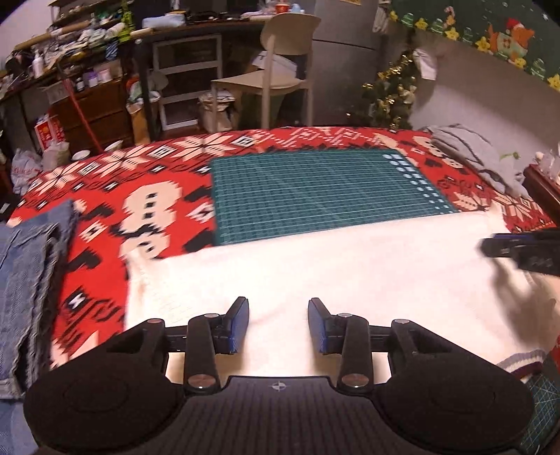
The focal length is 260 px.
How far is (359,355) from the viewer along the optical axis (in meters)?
0.07

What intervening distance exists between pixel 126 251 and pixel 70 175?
9.71 inches

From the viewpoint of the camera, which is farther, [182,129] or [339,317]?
[182,129]

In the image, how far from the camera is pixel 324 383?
61mm

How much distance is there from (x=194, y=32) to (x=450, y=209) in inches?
62.62

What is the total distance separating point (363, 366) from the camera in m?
0.07

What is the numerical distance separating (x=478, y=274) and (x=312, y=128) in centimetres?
35.2

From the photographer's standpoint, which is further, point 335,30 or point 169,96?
point 169,96

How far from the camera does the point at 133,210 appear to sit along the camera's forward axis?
25.4 centimetres

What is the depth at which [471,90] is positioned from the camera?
2.847ft

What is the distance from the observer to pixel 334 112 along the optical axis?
1547 millimetres

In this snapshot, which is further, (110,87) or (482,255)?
(110,87)

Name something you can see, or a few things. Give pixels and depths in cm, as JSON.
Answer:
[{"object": "red patterned blanket", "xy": [105, 196], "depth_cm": 27.1}, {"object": "white garment", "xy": [315, 266], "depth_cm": 20.6}, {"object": "green cutting mat", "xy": [315, 189], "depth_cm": 29.3}]

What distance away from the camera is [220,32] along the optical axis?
1219 millimetres

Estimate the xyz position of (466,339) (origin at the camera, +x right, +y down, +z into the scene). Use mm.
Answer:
(148, 76, 159)

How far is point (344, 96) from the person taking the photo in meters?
1.48

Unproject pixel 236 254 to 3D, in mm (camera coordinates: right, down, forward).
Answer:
(-36, 8, 207)

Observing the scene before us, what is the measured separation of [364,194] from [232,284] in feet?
0.63
